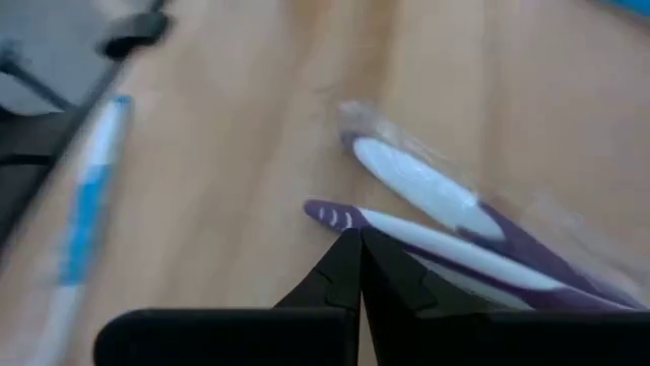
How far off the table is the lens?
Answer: 11.0 cm
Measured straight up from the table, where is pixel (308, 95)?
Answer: 0.0 cm
